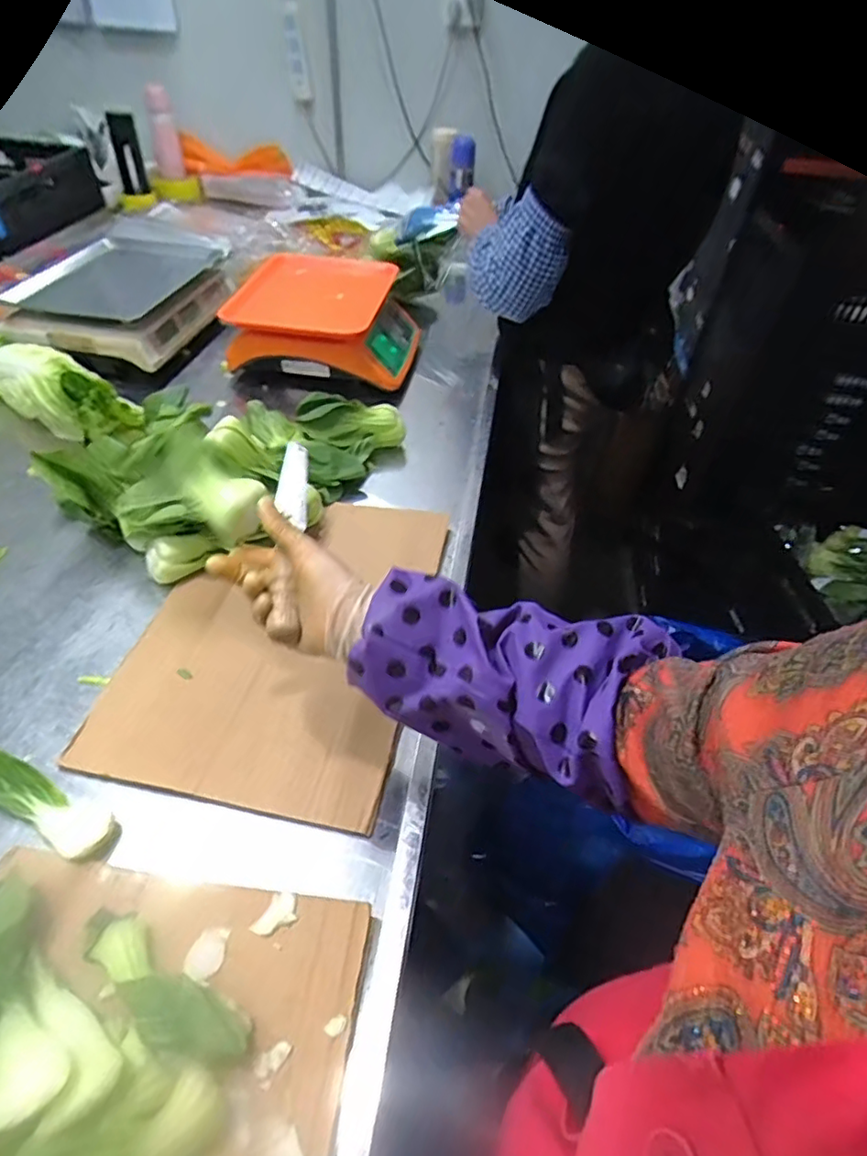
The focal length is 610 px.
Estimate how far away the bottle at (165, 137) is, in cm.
151.5
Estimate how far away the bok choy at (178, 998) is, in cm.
40.3
